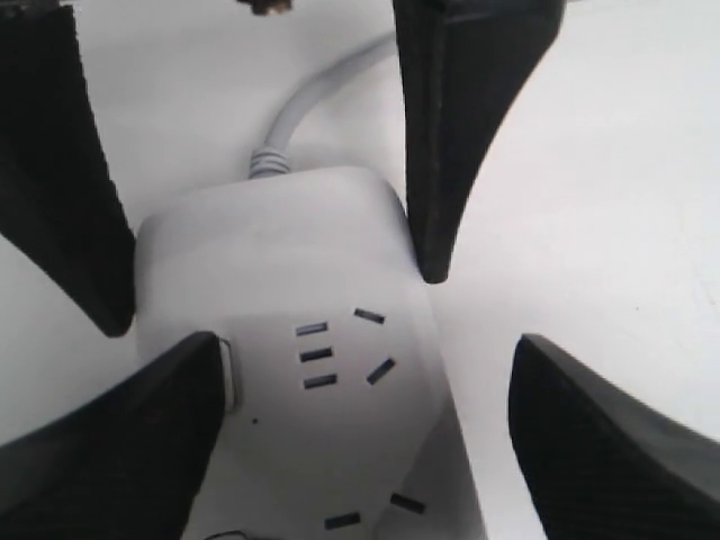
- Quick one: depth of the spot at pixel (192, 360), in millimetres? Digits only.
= 102
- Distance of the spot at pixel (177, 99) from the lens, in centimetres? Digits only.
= 19.1
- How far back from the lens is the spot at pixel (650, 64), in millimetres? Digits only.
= 199
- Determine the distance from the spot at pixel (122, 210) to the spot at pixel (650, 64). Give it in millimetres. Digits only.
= 182
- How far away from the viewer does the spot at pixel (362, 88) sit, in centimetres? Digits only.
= 19.4
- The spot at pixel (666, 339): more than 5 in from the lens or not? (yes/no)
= Yes.
